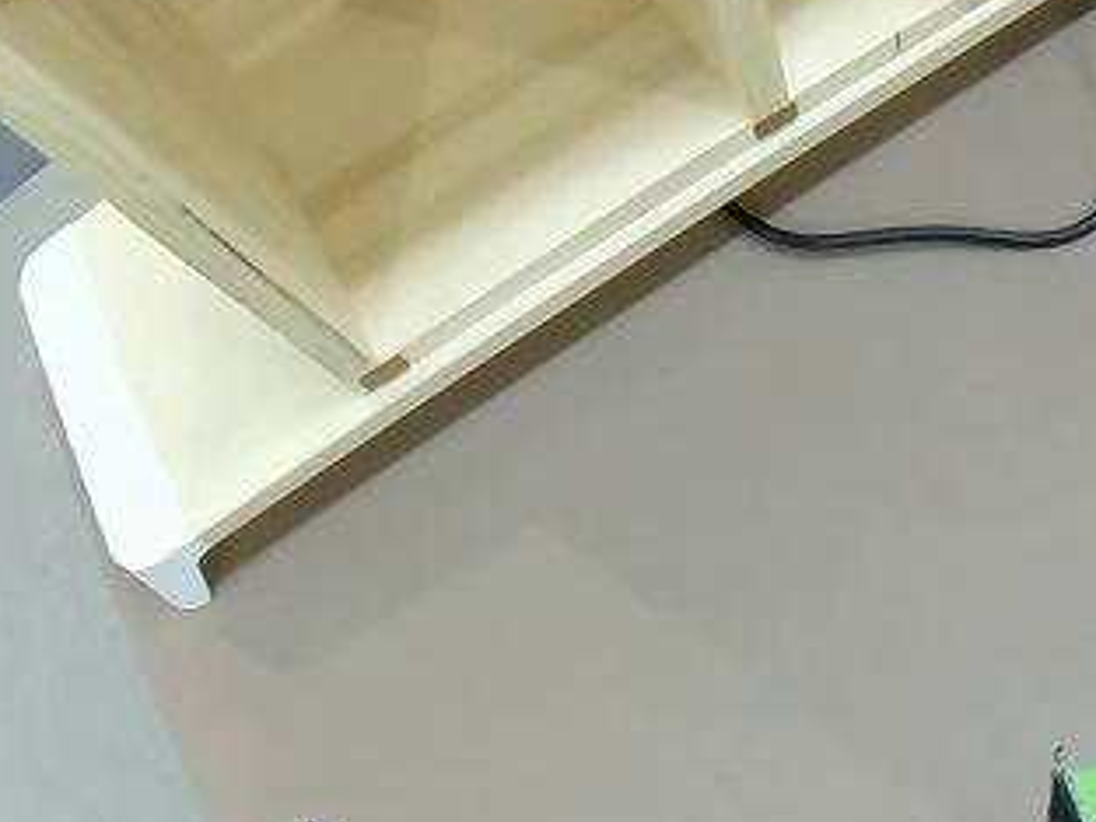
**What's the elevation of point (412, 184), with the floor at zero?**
7 cm

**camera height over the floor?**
51 cm

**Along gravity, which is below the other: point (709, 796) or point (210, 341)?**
point (709, 796)

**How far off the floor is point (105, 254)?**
6 cm

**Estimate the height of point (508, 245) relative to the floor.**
7 cm

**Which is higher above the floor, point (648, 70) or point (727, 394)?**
point (648, 70)

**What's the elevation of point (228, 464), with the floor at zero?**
6 cm

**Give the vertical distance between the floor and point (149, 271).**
6 cm

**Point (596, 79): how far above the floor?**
7 cm

